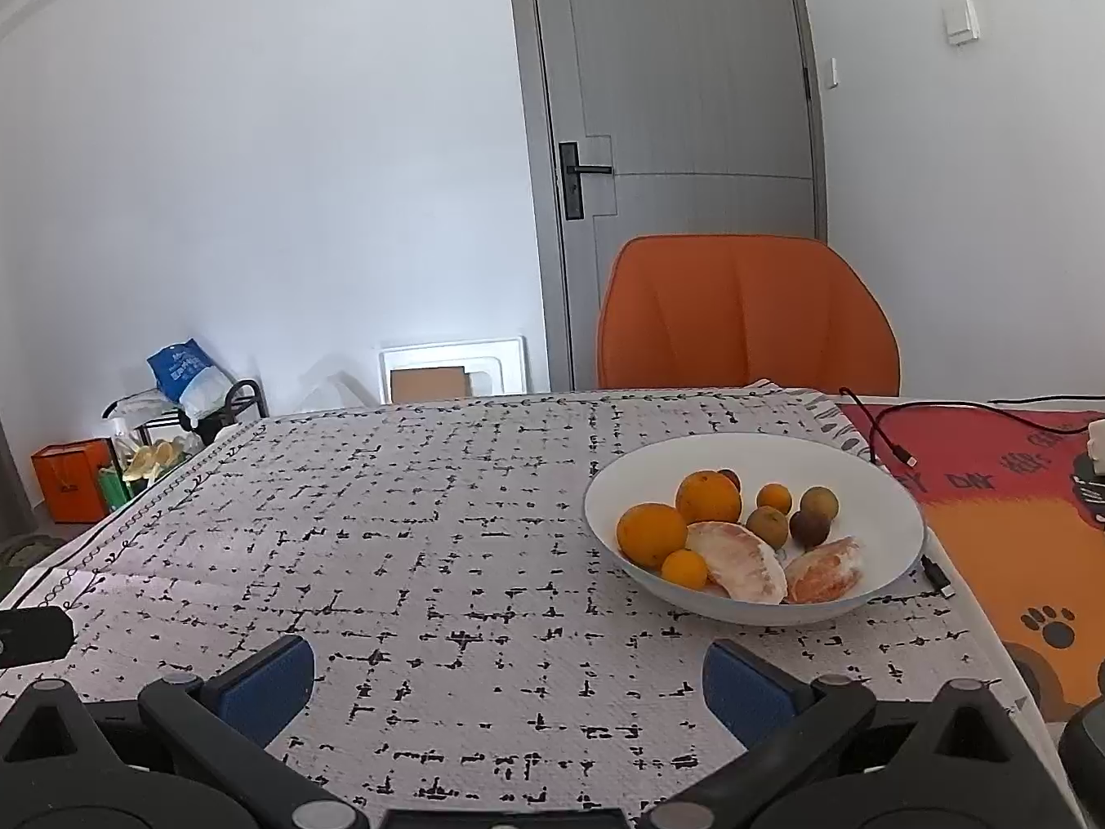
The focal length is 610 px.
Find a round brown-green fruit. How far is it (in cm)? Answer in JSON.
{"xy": [816, 500], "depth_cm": 35.0}
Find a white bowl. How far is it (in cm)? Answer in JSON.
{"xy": [879, 511], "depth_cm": 32.6}
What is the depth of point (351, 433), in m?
0.62
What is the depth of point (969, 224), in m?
0.82
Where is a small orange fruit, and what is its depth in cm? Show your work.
Location: (652, 529)
Opposite edges: (625, 555), (676, 509)
Size in the image = sqrt((676 - 625)^2 + (555 - 509)^2) = 69 px
Real size ≈ 3.8 cm
Depth = focal length * real size / size in the image = 610 * 3.8 / 69 = 33.6 cm
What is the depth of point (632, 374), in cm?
80.3
